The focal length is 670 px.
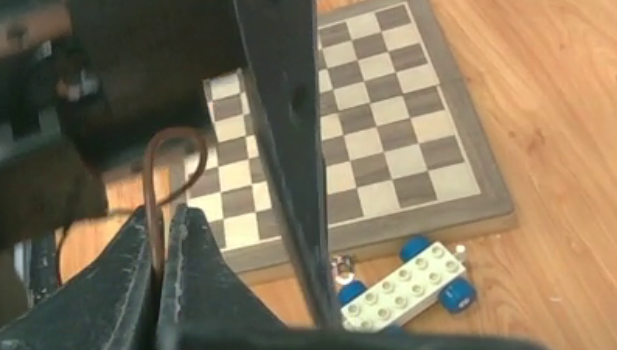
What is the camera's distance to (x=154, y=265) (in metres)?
0.102

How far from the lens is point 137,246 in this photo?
11.1 centimetres

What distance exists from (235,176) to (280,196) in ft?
1.493

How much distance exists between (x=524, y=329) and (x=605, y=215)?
0.116 metres

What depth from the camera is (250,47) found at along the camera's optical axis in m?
0.164

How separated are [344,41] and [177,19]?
1.806 feet

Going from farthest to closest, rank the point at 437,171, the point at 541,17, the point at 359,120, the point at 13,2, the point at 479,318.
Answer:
the point at 541,17 > the point at 359,120 > the point at 437,171 > the point at 479,318 > the point at 13,2

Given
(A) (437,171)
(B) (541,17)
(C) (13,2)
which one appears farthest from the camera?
(B) (541,17)

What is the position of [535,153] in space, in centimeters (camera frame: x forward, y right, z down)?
(61.6, 19.0, -2.0)

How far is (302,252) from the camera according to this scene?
0.617ft

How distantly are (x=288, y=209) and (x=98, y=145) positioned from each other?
6.3 centimetres

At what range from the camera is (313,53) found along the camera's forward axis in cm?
17.2

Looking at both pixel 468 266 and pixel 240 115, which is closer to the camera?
pixel 468 266

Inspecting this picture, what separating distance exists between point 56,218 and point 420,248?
392mm

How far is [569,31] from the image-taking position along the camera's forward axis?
68.1 cm

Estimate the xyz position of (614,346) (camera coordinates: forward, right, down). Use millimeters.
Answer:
(519, 210, 119)

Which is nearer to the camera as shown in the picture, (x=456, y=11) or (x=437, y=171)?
(x=437, y=171)

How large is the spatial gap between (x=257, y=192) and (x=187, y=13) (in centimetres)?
46.0

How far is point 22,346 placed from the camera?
0.069 meters

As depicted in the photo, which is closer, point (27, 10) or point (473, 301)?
point (27, 10)

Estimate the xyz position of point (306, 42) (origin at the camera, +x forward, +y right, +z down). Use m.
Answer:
(0.169, -0.001, -0.033)

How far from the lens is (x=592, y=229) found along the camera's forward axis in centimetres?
56.8

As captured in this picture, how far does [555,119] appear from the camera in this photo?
63.0 centimetres
